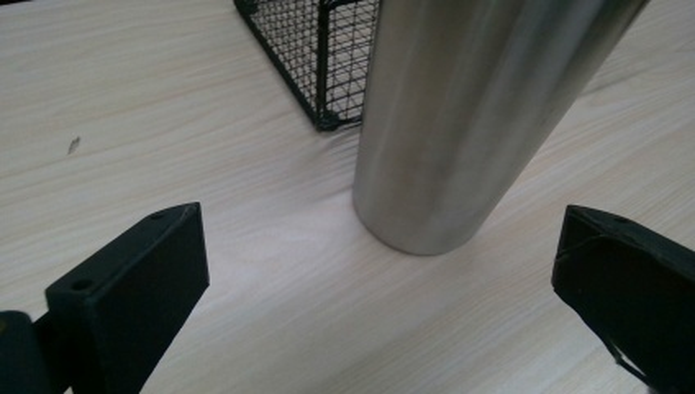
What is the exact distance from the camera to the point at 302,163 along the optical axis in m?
0.252

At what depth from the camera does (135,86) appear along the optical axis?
288 mm

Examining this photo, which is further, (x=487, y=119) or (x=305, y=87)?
(x=305, y=87)

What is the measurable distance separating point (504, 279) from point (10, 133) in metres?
0.348

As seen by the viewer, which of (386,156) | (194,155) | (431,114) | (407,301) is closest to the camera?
(431,114)

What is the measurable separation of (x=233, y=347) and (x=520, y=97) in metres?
0.172

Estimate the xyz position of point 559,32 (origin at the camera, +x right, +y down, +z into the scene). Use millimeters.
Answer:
(63, -49, 105)

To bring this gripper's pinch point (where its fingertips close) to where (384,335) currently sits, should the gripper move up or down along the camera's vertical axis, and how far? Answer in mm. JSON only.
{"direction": "down", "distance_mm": 66}

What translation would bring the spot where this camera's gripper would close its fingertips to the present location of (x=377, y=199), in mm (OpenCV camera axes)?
(7, -6, 81)

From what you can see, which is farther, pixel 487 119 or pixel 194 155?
pixel 194 155

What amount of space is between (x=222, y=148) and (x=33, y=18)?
0.254m

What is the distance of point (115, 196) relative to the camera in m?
0.227

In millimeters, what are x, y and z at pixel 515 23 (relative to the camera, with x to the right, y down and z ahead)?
(49, -51, 104)

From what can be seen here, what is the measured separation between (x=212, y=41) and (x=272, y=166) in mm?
164

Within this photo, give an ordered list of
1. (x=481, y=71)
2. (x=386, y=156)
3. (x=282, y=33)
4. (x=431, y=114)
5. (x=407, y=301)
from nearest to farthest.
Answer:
(x=481, y=71) → (x=431, y=114) → (x=386, y=156) → (x=407, y=301) → (x=282, y=33)

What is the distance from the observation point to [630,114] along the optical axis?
0.303 metres

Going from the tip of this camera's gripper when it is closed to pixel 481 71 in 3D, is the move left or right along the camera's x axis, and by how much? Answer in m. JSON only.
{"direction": "right", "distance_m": 0.035}

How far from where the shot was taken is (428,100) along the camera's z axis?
0.135m

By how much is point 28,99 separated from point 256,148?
185 millimetres

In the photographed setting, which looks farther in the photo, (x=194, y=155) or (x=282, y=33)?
(x=282, y=33)

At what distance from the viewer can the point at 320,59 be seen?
221mm

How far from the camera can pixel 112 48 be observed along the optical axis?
0.315 metres

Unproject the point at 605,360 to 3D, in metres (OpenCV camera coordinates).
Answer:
(0.137, 0.086, 0.187)

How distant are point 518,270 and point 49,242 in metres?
0.278

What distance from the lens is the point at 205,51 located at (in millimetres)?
320

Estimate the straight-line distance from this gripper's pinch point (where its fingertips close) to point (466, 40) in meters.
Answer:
0.064

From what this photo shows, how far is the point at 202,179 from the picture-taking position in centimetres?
23.9
